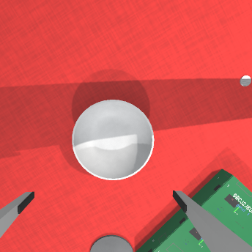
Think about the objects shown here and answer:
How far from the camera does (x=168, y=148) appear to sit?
332mm

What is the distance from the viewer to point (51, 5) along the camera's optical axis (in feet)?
0.939

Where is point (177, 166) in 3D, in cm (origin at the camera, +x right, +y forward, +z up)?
(9.7, 33.7, -7.6)

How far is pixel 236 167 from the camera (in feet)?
1.134

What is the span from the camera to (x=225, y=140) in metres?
0.338

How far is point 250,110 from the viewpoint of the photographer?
0.334m

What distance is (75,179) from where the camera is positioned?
1.073 feet

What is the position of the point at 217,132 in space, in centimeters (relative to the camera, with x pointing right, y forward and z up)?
(16.9, 33.5, -1.1)

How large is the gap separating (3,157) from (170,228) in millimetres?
347

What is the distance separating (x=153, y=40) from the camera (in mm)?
306

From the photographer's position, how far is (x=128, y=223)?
34.5 cm

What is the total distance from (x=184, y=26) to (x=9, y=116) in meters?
0.357

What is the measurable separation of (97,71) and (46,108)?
116 mm

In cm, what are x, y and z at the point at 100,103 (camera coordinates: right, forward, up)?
(-4.4, 27.9, 3.7)

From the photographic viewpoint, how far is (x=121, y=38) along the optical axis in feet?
0.990
